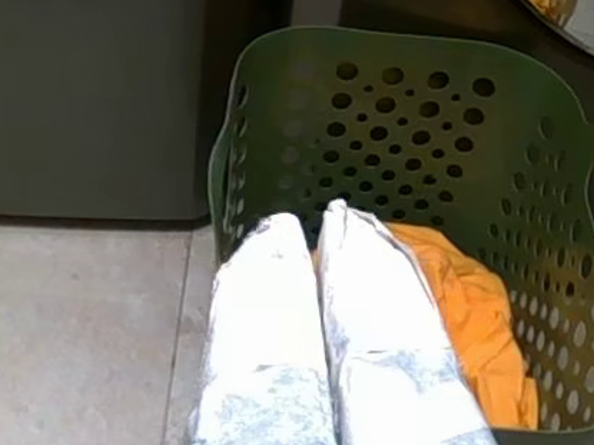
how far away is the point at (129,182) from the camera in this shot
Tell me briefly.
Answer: The point at (129,182) sits 96.7 cm from the camera.
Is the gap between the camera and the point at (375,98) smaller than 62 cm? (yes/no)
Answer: No
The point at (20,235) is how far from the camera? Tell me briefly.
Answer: In this image, the depth of the point at (20,235) is roughly 99.6 cm.
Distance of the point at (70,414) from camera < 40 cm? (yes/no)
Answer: No
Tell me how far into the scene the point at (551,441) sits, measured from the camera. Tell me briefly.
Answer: Seen from the camera, the point at (551,441) lies at a depth of 55.6 cm.
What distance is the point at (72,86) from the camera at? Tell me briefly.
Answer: The depth of the point at (72,86) is 87.4 cm.
